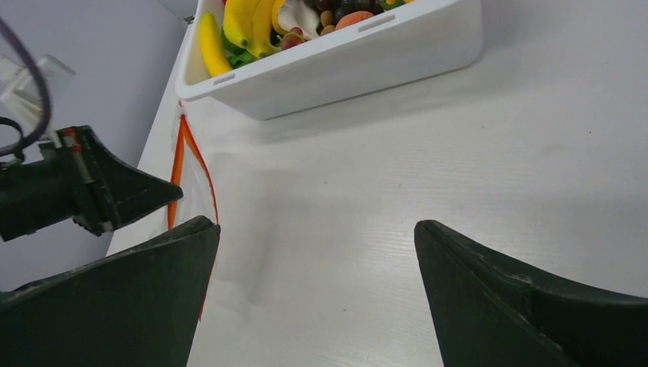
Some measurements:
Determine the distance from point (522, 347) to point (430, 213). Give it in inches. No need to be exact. Estimated: 13 in.
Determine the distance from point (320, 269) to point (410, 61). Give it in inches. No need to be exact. Estimated: 11 in.
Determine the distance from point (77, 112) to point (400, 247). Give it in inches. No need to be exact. Estimated: 27 in.
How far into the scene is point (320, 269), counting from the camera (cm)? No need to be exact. Point (320, 269) sits about 44 cm away.
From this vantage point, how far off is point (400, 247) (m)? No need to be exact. Somewhere near 0.40 m.
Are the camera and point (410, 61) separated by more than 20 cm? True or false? True.
